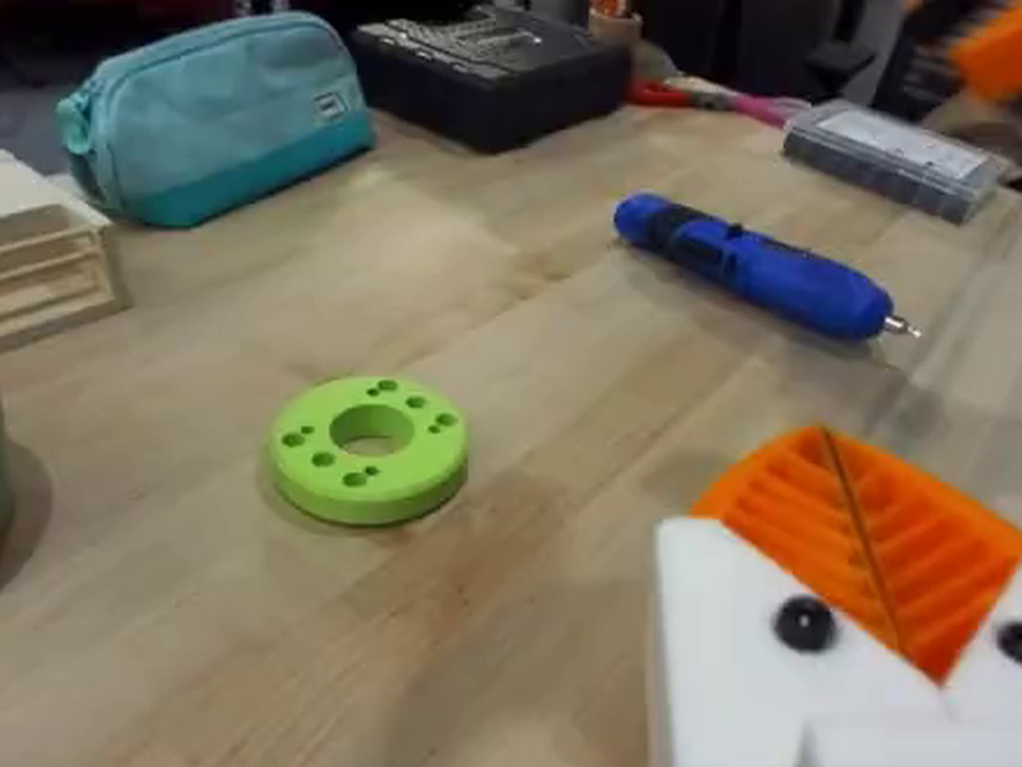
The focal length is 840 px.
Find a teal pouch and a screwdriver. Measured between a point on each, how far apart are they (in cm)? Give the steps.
Teal pouch: at (216, 114), depth: about 54.7 cm
Screwdriver: at (807, 288), depth: about 54.5 cm
Gap in the image plane: about 39.9 cm
Depth gap = 54.7 - 54.5 = 0.2 cm
Straight-line distance = sqrt(gap in the image plane^2 + depth gap^2) = sqrt(39.9^2 + 0.2^2) = 39.9 cm
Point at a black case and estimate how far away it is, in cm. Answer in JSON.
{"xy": [494, 77], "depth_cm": 68.7}
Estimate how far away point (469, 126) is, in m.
0.70
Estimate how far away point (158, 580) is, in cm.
33.2
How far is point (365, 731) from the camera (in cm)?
29.7
